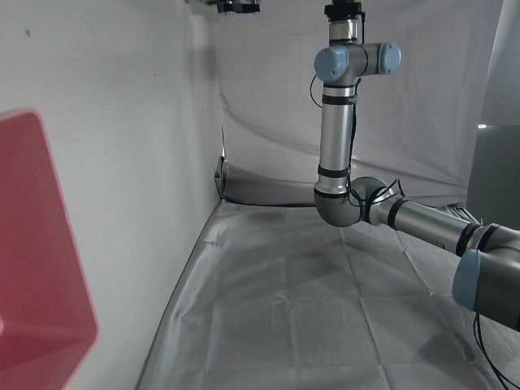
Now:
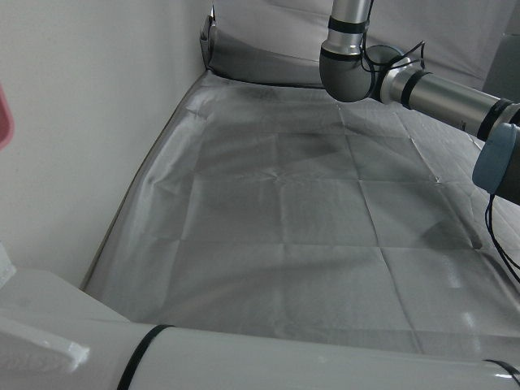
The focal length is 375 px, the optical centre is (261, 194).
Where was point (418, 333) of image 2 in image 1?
out of view
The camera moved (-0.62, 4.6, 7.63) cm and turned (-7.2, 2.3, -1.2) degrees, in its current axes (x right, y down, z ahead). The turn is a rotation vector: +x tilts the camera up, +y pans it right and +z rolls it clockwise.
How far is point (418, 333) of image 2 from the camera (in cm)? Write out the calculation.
In image 1: out of view, so can't triangulate
Depth ~ 50.3 cm
